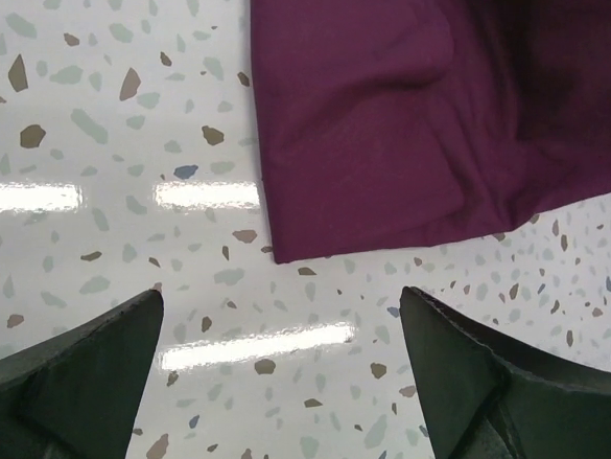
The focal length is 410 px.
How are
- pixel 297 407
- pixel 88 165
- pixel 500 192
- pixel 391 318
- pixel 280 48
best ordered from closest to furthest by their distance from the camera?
pixel 88 165 < pixel 280 48 < pixel 297 407 < pixel 391 318 < pixel 500 192

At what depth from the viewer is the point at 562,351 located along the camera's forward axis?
498 mm

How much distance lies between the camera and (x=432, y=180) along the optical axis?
15.35 inches

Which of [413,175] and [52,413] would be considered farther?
[413,175]

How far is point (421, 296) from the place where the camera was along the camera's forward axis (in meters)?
0.130

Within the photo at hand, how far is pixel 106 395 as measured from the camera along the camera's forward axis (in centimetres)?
10.3

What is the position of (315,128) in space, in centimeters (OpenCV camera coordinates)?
(0.9, -8.6, 34.5)

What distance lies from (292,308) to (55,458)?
0.936ft

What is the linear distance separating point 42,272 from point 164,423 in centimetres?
14.8

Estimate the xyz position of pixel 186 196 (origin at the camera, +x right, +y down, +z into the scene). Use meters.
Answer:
(-0.097, -0.027, 0.331)

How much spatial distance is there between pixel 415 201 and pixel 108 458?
32.3 cm

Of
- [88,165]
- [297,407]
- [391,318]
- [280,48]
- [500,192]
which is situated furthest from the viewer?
[500,192]

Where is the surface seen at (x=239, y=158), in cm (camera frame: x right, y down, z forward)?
(-5.6, -6.1, 34.8)

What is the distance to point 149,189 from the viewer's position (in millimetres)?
320

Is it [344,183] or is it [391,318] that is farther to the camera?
[391,318]

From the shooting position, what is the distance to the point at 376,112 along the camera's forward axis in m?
0.368

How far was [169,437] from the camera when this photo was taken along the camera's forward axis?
0.320m

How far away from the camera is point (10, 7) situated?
28.7 cm

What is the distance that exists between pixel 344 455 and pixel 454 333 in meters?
0.336

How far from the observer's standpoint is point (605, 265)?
53.7 centimetres

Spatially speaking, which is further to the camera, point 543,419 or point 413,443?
point 413,443

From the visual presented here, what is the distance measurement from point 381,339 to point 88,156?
0.994 ft

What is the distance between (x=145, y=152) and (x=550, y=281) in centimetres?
47.7
